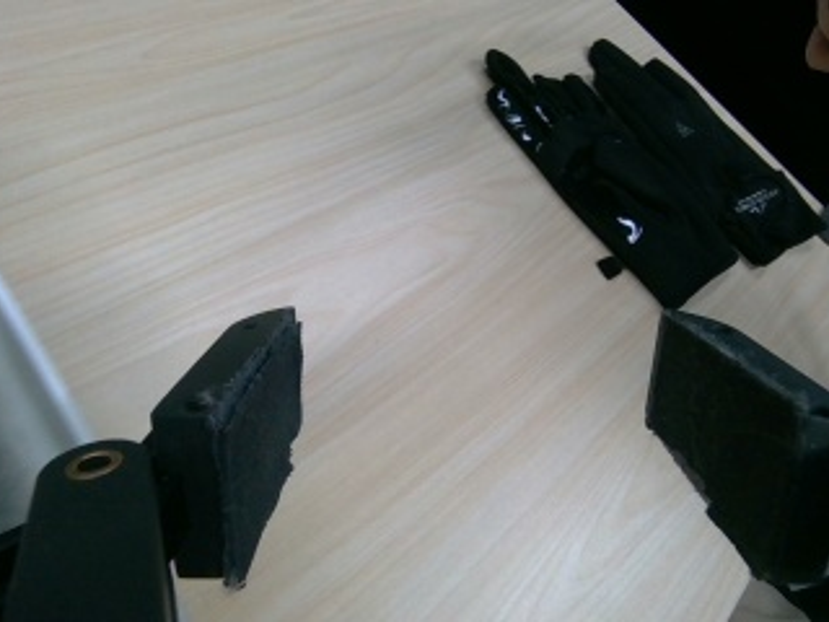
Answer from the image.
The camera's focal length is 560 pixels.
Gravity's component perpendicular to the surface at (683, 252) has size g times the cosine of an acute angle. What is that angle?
6 degrees
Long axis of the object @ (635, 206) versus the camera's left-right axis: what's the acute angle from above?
53 degrees
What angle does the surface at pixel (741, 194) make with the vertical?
77 degrees
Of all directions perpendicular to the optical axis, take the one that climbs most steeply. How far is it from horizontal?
32 degrees
